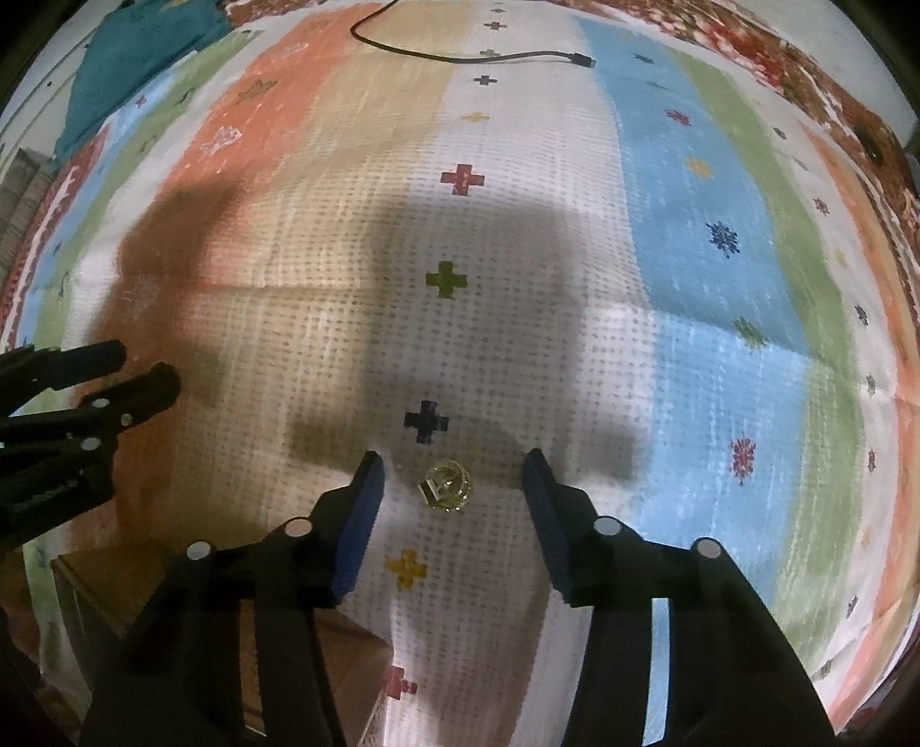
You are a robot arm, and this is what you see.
Prompt: Quick check: width of the small gold charm @ (445, 488)? Roughly is fine.
Response: 17 millimetres

Prompt: What's the depth to the small gold charm @ (445, 488)?
1. 122 millimetres 2. 244 millimetres
Response: 1. 122 millimetres

Prompt: The small gold charm @ (445, 488) to the patterned cloth @ (631, 268), how far?
1. 118 millimetres 2. 255 millimetres
Response: 1. 118 millimetres

